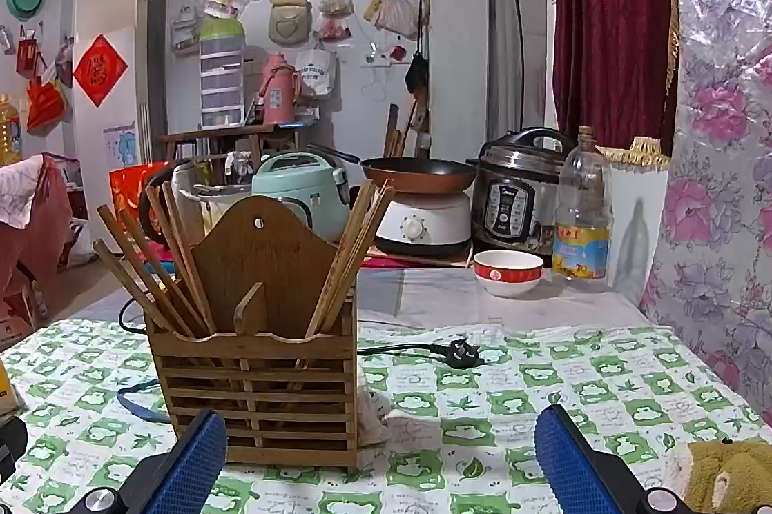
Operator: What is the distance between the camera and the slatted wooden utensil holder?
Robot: 284 millimetres
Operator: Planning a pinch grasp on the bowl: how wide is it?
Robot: 108 millimetres
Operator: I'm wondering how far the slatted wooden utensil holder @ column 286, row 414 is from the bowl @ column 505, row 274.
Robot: 473 millimetres
